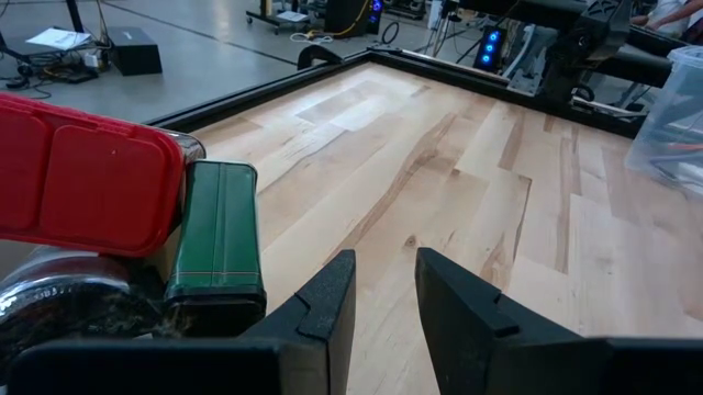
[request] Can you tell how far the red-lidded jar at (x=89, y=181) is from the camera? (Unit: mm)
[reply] 115
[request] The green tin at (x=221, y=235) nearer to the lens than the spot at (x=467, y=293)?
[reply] no
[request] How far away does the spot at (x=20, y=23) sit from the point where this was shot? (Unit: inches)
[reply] 125.9
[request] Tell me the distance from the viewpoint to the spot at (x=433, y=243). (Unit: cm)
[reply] 30.6
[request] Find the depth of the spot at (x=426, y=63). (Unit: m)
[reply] 0.773
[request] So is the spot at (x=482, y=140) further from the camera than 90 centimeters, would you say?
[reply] no
